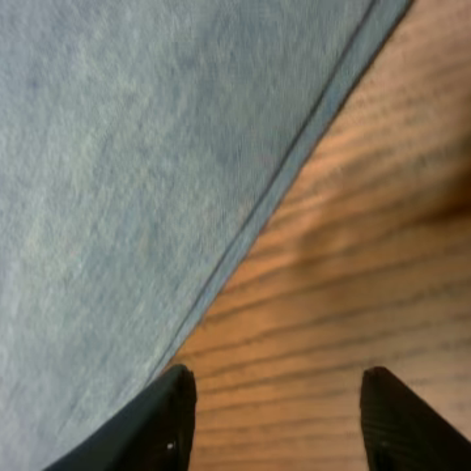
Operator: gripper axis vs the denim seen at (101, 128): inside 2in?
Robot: No
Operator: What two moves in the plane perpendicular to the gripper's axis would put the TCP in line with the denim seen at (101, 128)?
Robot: 2.6in left, 1.6in up
